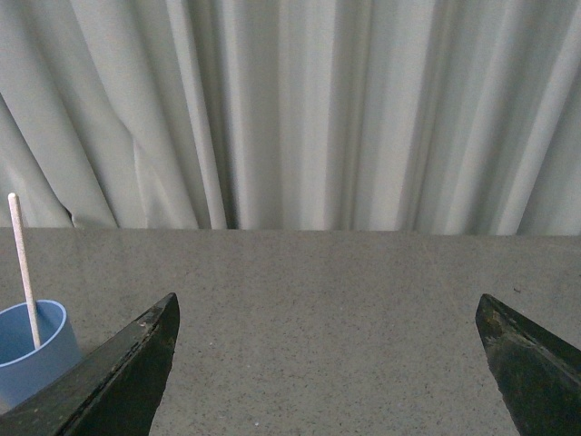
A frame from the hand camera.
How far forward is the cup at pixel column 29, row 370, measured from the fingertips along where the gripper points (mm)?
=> 126
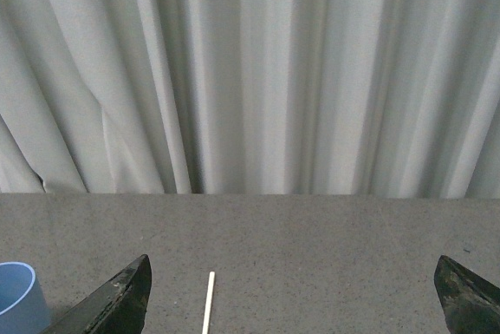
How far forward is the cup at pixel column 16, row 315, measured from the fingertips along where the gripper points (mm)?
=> 137
